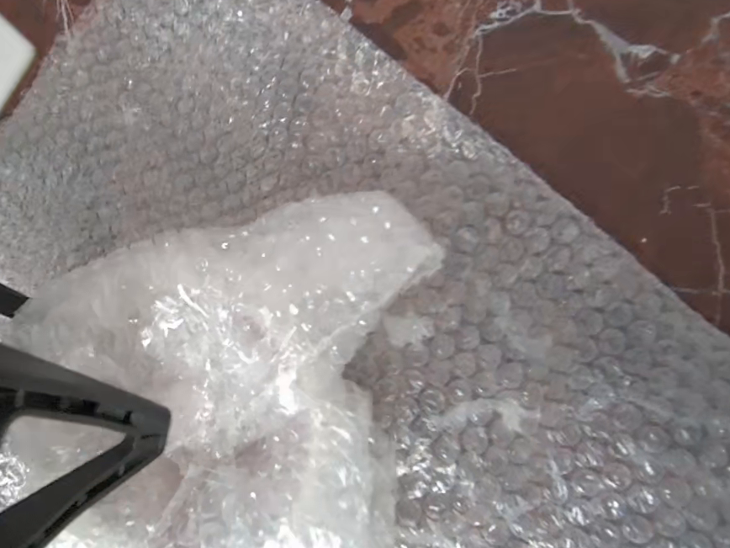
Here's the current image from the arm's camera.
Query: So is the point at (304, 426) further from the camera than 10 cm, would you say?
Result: yes
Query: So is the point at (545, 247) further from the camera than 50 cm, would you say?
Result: no
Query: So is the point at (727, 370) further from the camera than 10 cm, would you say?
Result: yes
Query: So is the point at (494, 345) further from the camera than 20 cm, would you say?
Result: yes
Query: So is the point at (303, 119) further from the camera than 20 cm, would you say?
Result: yes
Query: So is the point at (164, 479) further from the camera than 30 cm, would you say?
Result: no
